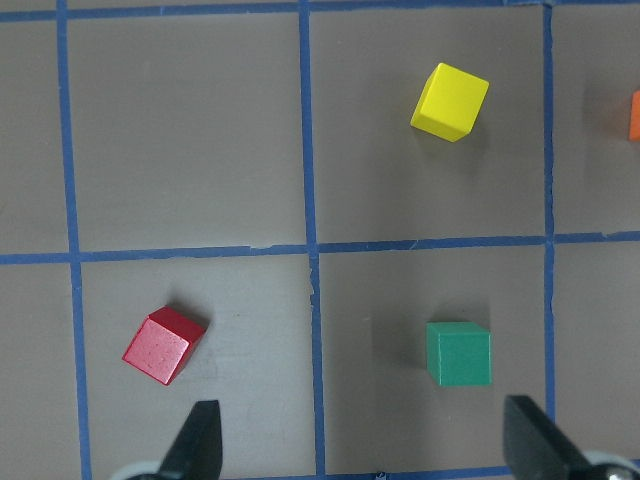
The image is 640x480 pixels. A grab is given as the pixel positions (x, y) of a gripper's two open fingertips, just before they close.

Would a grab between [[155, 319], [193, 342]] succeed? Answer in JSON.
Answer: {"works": false, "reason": "too_narrow"}

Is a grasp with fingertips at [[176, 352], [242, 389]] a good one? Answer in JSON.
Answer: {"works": false, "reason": "finger_hits_object"}

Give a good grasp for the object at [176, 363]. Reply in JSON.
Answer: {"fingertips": [[136, 322], [199, 360]]}

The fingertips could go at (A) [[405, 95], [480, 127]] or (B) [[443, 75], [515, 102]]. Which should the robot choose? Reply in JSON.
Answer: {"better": "A", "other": "finger_hits_object"}

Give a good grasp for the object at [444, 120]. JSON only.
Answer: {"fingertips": [[410, 93], [479, 121]]}

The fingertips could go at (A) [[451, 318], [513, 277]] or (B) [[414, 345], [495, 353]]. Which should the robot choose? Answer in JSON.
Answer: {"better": "B", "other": "finger_hits_object"}

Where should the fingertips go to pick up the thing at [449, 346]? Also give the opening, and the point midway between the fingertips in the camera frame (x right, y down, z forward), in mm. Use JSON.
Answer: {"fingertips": [[449, 390], [459, 309]], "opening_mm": 81, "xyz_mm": [128, 109, 454]}

